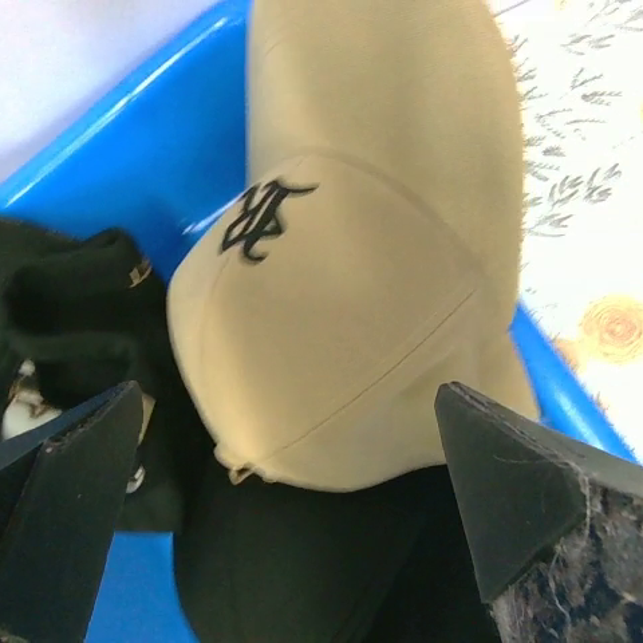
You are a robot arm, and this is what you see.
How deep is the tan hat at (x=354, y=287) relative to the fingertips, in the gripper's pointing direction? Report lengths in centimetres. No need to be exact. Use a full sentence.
Projected onto the approach axis, the distance from the fingertips to the tan hat at (x=354, y=287) comes to 6 cm.
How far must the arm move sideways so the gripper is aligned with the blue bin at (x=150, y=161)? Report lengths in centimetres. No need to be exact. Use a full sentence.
The lateral move that lines the hand up with the blue bin at (x=150, y=161) is 9 cm left.
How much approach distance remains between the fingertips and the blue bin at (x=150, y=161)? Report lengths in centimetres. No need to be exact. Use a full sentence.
The approach depth from the fingertips to the blue bin at (x=150, y=161) is about 20 cm.
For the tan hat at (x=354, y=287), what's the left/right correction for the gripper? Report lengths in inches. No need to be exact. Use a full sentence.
Measured left/right from the fingertips, the tan hat at (x=354, y=287) sits 1 in right.
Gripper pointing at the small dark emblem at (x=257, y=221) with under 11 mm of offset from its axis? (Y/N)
N.
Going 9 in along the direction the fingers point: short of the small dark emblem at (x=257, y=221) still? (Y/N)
N.
